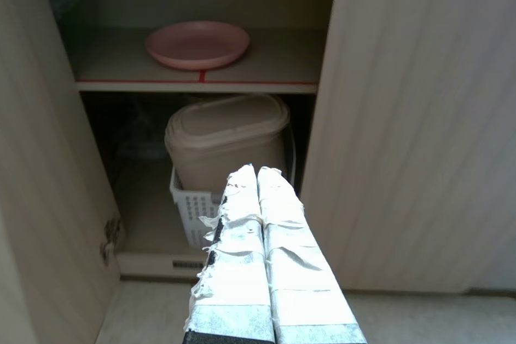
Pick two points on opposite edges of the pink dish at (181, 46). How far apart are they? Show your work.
True size: about 19.2 cm
Edges: (145, 46), (249, 46)
Size in the image = 249 - 145 = 104 px
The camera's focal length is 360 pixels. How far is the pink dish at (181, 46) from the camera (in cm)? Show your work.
Depth = focal length * true size / size in the image = 360 * 19.2 / 104 = 66.5 cm
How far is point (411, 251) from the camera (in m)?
0.695
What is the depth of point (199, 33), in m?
0.728
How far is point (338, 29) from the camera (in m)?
0.415
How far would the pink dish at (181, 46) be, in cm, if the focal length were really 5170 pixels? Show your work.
Depth = focal length * true size / size in the image = 5170 * 19.2 / 104 = 954.5 cm
